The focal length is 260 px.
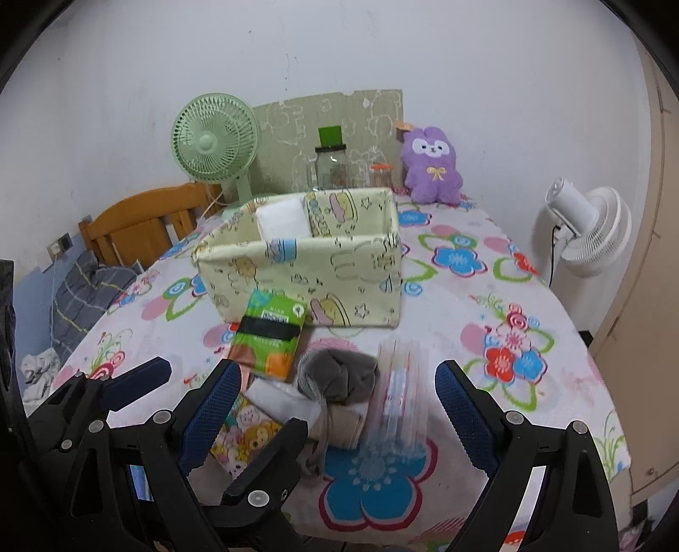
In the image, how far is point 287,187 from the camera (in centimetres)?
70.4

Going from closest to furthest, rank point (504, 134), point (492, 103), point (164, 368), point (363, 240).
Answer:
point (164, 368) → point (363, 240) → point (492, 103) → point (504, 134)

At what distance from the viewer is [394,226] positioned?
20.6cm

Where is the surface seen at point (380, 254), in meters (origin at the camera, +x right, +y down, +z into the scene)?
(0.033, -0.028, 0.199)

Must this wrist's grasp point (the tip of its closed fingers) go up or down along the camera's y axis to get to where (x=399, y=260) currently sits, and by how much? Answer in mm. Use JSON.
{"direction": "up", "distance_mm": 60}

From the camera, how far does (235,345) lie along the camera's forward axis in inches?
7.88

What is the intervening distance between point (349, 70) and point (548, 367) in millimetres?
722

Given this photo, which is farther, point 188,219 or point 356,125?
point 188,219

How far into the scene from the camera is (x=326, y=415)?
16.7cm

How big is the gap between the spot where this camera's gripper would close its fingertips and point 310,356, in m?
0.042

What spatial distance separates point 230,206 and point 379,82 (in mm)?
512

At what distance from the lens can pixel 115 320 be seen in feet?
1.020

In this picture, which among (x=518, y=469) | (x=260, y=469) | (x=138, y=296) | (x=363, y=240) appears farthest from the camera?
(x=138, y=296)

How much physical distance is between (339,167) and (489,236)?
1.126 ft

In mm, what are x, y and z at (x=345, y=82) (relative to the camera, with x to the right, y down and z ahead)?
(21, -529, 511)

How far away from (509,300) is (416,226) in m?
0.232

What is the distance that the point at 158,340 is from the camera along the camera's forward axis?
10.53 inches

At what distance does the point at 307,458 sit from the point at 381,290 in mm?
146

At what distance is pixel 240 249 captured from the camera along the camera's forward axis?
0.210 m

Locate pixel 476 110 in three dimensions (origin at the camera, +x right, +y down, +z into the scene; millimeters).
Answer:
(366, -473, 494)

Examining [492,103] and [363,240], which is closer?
[363,240]

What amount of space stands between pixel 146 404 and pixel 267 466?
211mm

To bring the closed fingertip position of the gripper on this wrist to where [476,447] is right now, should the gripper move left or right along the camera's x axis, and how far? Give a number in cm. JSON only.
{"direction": "right", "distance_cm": 4.5}

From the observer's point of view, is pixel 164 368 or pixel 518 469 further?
pixel 164 368

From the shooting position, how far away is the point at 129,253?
0.880 metres

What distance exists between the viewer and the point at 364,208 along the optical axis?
0.322 meters

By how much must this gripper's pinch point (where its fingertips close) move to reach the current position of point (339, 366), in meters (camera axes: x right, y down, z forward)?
(0.000, 0.010, 0.028)
